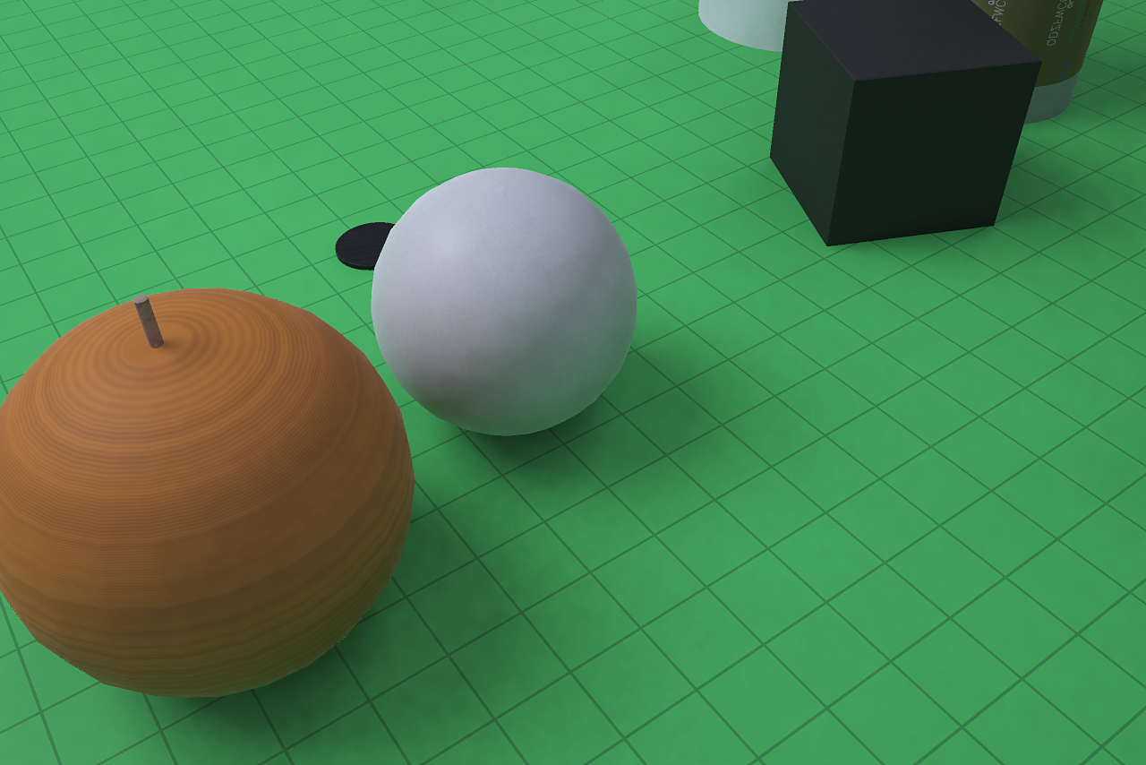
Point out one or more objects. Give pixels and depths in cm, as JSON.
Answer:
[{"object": "ball", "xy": [504, 301], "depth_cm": 23.4}, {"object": "cube", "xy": [898, 116], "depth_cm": 31.3}]

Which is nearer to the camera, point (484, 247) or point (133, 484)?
point (133, 484)

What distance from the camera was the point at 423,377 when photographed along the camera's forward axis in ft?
0.81

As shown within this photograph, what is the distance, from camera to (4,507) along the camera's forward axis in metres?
0.18

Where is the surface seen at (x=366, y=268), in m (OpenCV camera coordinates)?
(-0.065, -0.036, 0.335)

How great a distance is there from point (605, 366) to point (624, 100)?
19.8 centimetres

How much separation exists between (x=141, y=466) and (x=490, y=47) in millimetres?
325

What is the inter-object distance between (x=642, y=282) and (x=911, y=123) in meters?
0.09

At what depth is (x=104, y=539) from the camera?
17.5cm

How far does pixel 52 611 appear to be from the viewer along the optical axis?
0.596 ft

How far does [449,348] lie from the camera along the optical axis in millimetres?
238

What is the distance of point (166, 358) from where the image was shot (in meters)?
0.19

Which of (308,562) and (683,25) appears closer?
(308,562)

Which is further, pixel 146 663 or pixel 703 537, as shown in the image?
pixel 703 537

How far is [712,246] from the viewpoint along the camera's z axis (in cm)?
34.2

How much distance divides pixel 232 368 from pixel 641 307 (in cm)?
15.6

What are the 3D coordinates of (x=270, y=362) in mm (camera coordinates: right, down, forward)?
(-55, -4, 192)

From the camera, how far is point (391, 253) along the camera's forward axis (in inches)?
9.77
